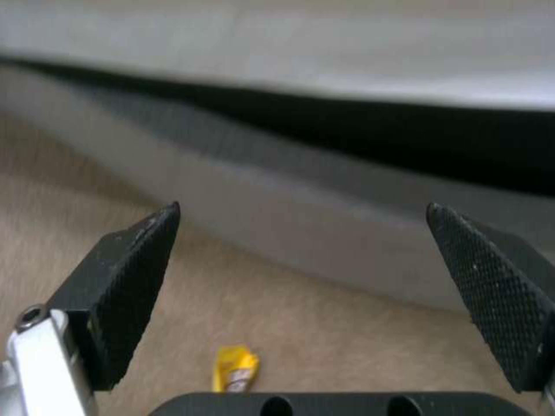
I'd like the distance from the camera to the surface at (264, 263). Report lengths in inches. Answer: 17.1
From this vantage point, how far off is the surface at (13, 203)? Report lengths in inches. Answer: 16.6
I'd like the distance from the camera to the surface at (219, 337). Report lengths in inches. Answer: 15.6
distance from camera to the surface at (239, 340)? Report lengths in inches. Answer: 15.6
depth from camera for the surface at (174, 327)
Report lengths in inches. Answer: 15.8
